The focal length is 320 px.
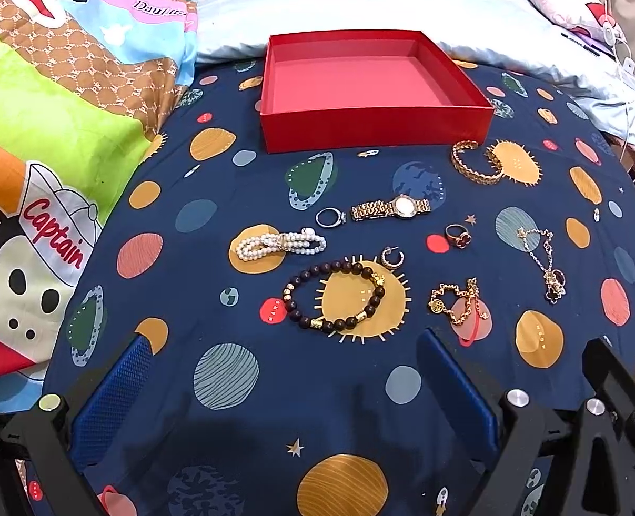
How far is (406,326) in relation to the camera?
0.705 ft

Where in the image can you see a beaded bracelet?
(336, 290)

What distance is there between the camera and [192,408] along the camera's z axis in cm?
18.6

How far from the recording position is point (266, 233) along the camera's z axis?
25.9cm

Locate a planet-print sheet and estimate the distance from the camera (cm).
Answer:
(187, 190), 29.2 cm

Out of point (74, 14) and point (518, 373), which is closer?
point (518, 373)

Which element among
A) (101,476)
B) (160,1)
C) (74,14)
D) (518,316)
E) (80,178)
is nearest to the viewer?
(101,476)

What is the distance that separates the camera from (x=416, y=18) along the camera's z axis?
47.3 cm

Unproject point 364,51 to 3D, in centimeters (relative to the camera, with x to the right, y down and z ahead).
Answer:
(8.1, -31.5, 42.3)

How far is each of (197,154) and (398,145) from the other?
21.3 centimetres

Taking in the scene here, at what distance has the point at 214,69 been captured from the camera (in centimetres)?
45.1

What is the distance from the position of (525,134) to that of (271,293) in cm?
35.8

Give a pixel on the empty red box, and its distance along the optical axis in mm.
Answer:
(373, 127), 287 mm

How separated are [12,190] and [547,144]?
571 mm

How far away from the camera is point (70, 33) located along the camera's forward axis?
264 mm

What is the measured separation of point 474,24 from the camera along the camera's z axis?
484mm

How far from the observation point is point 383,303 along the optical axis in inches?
8.87

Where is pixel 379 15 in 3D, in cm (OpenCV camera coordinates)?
(12.9, -44.3, 47.0)

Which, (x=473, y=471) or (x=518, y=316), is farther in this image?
(x=518, y=316)

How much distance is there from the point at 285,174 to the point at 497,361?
0.792 ft
